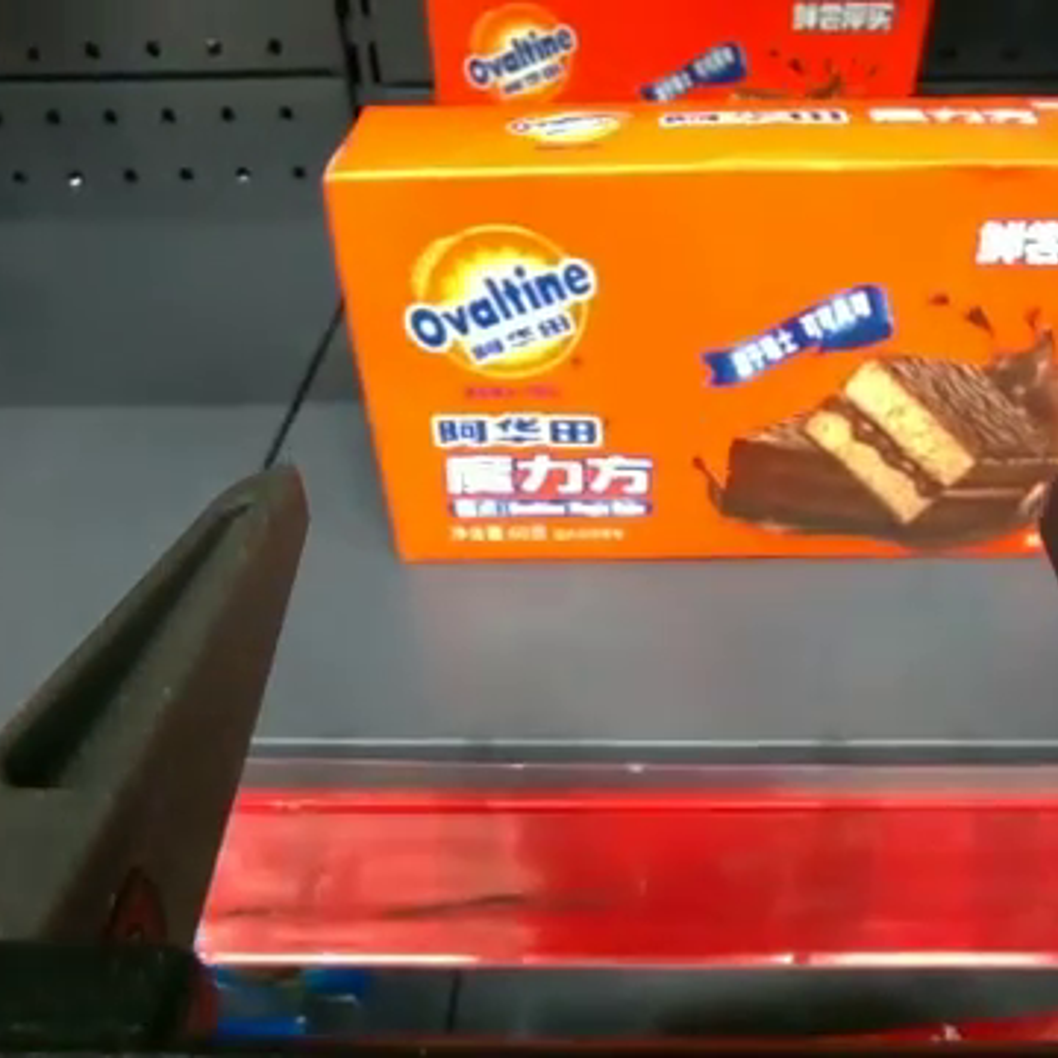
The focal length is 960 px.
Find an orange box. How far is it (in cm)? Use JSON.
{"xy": [756, 327], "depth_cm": 21.3}
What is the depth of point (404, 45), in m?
0.403
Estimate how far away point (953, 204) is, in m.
0.196
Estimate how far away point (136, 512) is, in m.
0.276
